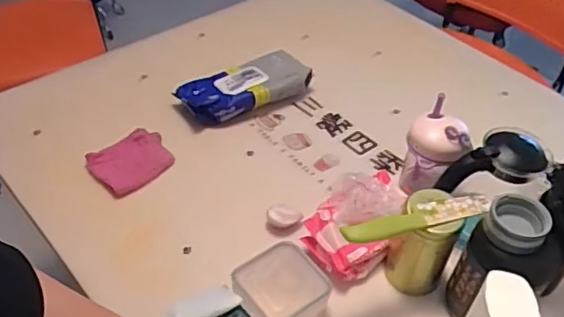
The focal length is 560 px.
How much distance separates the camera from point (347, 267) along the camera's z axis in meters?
0.810

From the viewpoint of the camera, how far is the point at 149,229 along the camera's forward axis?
87.4cm

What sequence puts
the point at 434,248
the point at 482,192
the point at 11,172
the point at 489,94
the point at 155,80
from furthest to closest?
1. the point at 489,94
2. the point at 155,80
3. the point at 11,172
4. the point at 482,192
5. the point at 434,248

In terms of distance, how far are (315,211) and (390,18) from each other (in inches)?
24.09

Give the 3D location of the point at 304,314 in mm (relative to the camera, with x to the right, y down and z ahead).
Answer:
(30, 209, 757)

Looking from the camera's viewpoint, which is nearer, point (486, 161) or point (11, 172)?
point (486, 161)

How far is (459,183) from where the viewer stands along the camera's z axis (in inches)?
32.66

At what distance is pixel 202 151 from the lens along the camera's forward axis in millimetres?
999

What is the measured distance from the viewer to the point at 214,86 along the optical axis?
1.064 m

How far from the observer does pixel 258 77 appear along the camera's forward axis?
105.8 cm

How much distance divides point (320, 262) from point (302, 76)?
0.409 m

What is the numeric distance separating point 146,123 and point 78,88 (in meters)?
0.147

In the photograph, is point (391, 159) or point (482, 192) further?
point (391, 159)

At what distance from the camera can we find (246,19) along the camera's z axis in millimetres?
1308

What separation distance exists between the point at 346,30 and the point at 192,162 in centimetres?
49.9

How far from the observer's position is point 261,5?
1302 mm

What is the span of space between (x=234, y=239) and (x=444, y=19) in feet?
4.293

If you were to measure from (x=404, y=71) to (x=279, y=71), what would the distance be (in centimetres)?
34.4

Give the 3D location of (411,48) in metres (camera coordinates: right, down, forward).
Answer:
(0.287, -0.245, 1.254)

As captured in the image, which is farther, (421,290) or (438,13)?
(438,13)

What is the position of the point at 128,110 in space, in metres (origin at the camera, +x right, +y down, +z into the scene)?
(-0.276, -0.086, 1.011)

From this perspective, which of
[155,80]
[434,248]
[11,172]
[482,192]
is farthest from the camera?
[155,80]

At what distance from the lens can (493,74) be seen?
120.9 centimetres
